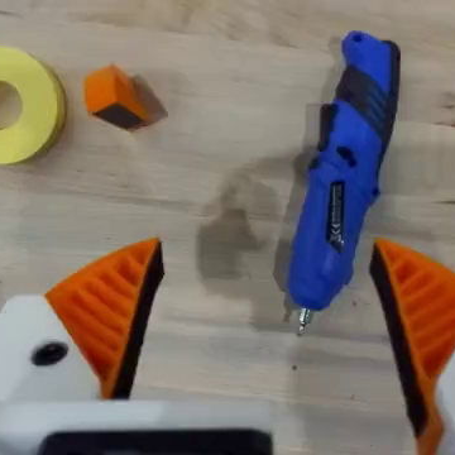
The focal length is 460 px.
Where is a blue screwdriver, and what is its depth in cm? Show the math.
Position in the image: (357, 119)
Opposite edges: (316, 310), (374, 37)
Size in pixels = sqrt((374 - 316)**2 + (310 - 37)**2) = 279 px
True size ~ 20.0 cm
Distance from the camera = focal length * true size / size in pixels = 460 * 20.0 / 279 = 33.0 cm
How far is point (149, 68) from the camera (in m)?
0.362
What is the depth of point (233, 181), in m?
0.370
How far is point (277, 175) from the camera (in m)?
0.369
